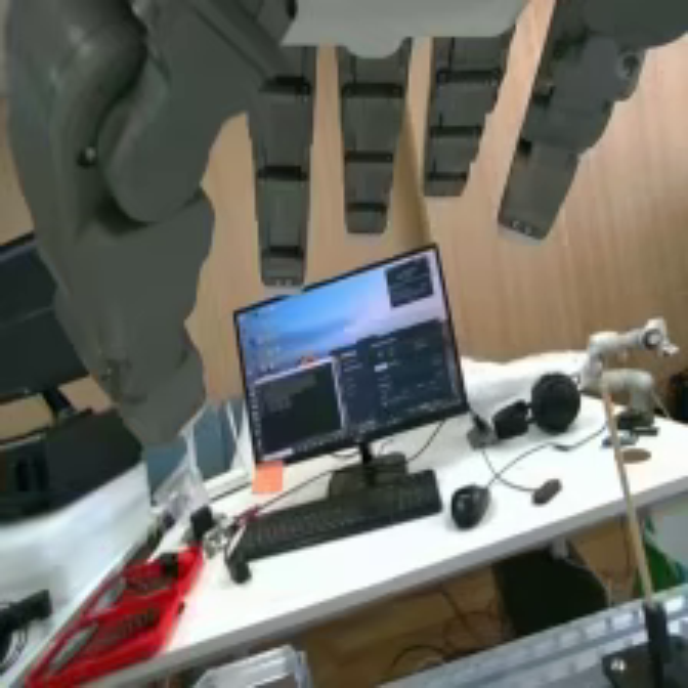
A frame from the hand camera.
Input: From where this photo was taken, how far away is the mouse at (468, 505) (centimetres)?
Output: 73.2 cm or so.
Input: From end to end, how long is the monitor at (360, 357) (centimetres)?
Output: Around 52.4 cm long.
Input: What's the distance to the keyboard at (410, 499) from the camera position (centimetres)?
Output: Roughly 85.0 cm.
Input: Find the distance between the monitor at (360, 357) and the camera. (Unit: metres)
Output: Approximately 1.037 m.
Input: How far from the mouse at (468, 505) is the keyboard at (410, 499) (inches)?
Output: approx 5.8 in
